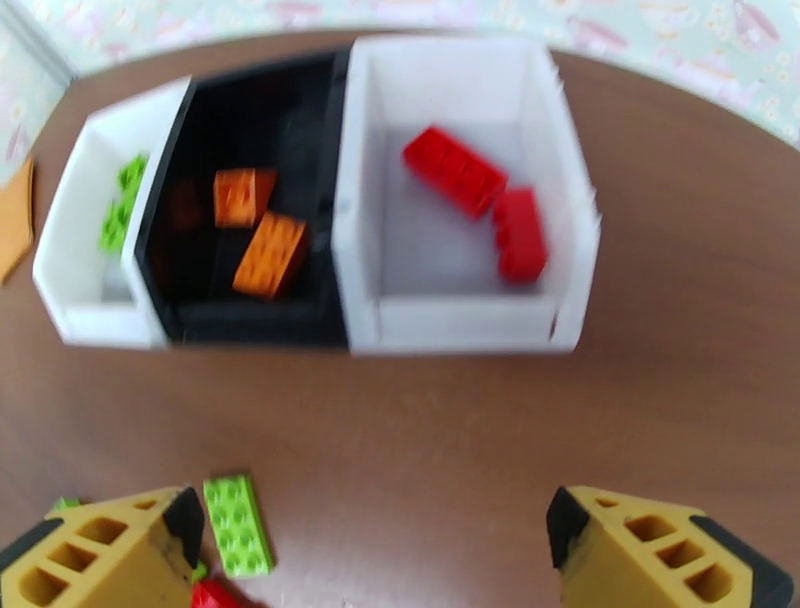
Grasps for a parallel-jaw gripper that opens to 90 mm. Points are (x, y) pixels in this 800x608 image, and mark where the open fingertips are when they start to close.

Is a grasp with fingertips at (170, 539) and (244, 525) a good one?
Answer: No

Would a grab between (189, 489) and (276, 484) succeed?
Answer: Yes

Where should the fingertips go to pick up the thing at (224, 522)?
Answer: [[206, 531], [278, 524]]

